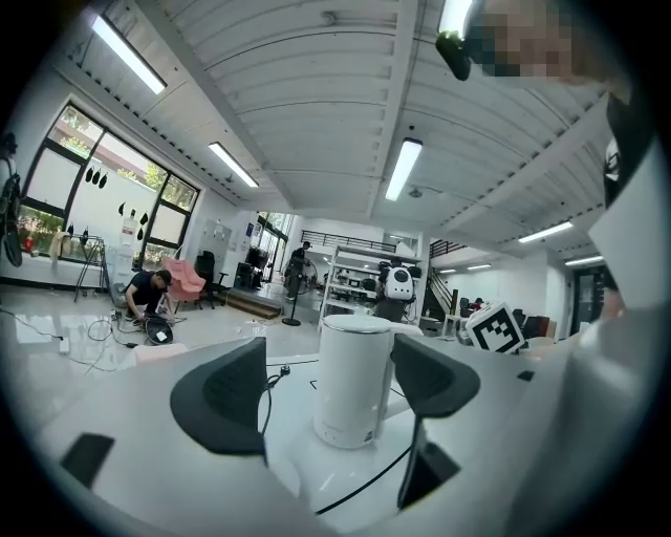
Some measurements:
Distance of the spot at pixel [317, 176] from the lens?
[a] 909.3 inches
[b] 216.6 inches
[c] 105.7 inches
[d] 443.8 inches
c
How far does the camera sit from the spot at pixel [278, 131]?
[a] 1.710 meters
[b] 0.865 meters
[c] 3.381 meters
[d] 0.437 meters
a
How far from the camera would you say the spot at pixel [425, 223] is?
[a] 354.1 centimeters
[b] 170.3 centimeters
a
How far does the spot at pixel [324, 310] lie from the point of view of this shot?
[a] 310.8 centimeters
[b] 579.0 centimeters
a
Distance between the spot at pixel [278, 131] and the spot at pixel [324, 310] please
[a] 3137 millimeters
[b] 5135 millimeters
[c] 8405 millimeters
a
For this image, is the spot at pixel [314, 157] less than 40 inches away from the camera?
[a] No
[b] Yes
a
